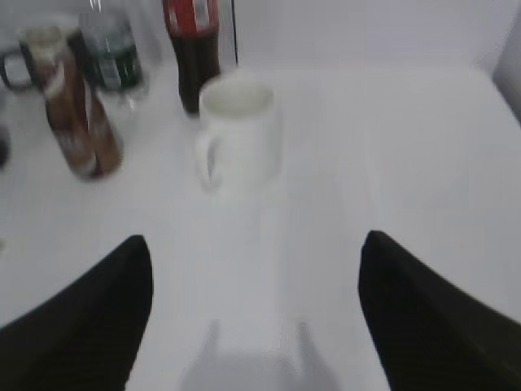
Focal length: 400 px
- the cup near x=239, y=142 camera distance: 0.39 metres
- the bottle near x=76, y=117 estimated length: 0.15 metres
